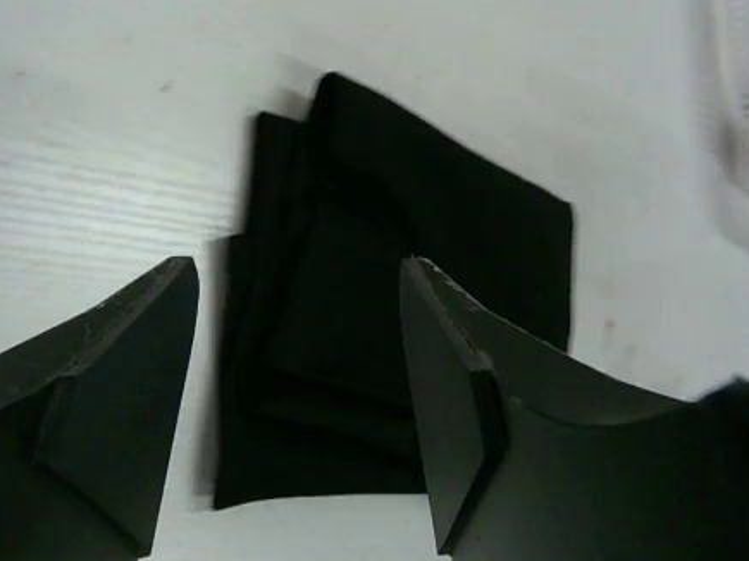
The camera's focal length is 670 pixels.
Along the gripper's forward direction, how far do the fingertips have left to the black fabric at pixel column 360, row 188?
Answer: 4.3 inches
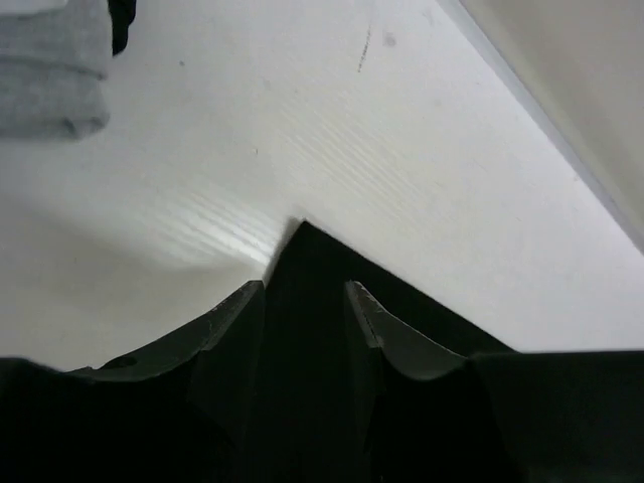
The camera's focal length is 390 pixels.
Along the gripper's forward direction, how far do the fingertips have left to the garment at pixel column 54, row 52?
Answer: 0.9 inches
